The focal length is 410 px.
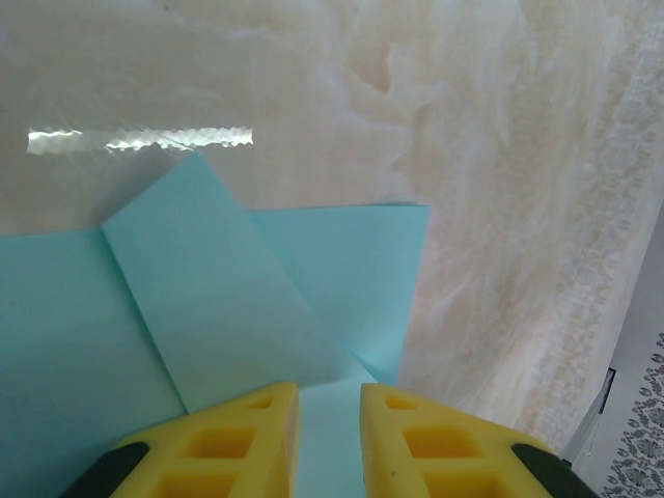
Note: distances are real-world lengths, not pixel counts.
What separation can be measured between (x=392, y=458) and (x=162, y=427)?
0.127ft

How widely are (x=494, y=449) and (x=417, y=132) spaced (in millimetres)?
70

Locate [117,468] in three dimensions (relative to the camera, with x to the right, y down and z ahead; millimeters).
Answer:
(-29, 31, 57)

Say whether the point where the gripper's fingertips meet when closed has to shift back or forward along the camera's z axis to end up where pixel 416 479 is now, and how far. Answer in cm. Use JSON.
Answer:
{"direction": "back", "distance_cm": 3.9}

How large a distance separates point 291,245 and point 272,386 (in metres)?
0.03

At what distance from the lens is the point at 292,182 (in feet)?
0.25

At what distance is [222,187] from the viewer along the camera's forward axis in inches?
2.60

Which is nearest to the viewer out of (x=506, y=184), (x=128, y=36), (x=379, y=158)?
(x=128, y=36)

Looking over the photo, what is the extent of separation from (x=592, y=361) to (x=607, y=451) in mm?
348

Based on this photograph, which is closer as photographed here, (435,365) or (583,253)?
(435,365)

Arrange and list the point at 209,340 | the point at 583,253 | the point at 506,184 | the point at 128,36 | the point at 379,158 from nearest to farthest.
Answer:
the point at 128,36, the point at 209,340, the point at 379,158, the point at 506,184, the point at 583,253

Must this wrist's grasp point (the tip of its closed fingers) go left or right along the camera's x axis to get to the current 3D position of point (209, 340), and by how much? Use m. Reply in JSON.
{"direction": "left", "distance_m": 0.021}

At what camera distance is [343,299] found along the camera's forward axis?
0.10 meters

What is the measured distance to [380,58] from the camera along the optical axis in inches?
3.28

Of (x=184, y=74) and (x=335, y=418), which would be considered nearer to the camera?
(x=184, y=74)

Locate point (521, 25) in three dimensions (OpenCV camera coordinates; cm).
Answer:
(5.9, -6.8, 12.2)

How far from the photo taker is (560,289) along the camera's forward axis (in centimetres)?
24.5

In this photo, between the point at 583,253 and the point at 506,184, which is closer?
the point at 506,184

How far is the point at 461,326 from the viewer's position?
0.500ft

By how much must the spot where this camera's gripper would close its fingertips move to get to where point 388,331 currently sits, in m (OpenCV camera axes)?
(0.017, -0.012, 0.020)

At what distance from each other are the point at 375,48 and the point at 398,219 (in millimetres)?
40

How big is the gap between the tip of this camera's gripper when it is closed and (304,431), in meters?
0.01

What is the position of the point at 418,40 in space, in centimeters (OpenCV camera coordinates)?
(2.1, -4.7, 9.0)

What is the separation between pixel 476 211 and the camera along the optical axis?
0.443 feet

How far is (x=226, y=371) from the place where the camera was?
0.08m

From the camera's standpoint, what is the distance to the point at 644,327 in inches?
22.60

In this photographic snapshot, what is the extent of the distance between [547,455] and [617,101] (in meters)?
0.23
